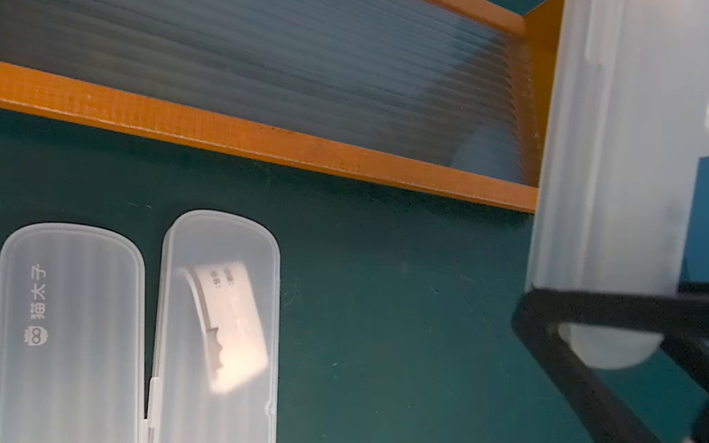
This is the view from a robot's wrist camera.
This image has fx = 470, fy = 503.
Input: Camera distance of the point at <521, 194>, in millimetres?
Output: It's about 448 millimetres away.
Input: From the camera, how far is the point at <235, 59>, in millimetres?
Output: I'd estimate 312 millimetres.
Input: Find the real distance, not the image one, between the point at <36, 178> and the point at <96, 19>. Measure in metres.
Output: Roughly 0.097 metres.
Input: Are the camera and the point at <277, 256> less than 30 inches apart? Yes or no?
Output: Yes
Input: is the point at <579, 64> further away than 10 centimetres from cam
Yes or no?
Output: Yes
